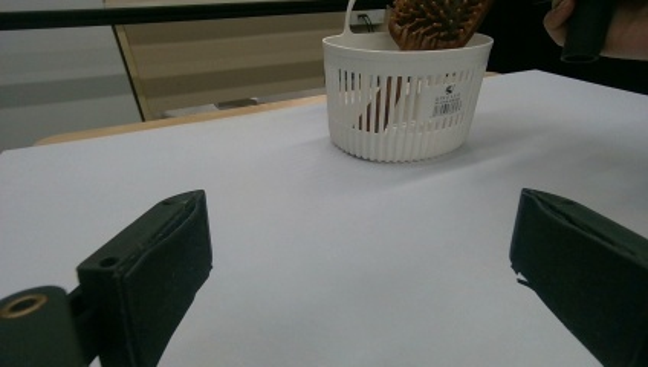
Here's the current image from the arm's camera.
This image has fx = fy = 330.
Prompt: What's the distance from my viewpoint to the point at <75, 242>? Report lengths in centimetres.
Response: Estimated at 23 centimetres.

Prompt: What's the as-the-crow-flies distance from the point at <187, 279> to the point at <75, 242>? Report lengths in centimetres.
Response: They're about 20 centimetres apart.

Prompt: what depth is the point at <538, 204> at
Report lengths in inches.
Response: Depth: 3 inches.

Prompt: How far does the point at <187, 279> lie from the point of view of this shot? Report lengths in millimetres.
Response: I'd estimate 81 millimetres.

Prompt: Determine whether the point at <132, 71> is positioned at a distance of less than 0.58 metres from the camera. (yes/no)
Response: no

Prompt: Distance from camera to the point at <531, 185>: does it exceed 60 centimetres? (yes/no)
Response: no

